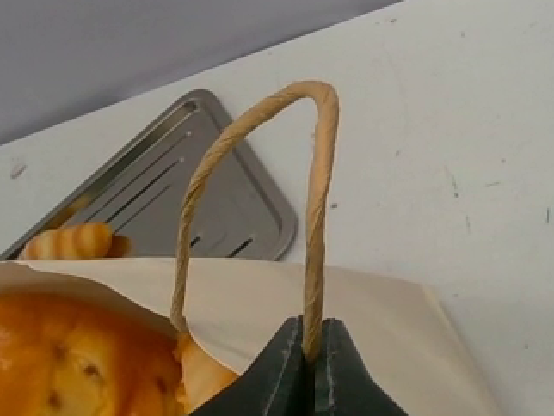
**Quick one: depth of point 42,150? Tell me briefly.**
882 mm.

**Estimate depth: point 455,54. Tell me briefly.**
Its depth is about 619 mm.

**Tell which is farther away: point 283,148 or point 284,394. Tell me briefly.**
Point 283,148, it's more distant.

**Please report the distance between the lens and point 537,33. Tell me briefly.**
About 583 mm.

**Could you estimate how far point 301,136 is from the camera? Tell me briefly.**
I'd say 668 mm.

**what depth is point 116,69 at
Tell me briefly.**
Roughly 803 mm.

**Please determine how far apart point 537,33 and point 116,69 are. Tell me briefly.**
Around 466 mm, point to point.

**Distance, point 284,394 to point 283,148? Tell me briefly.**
That's roughly 583 mm.

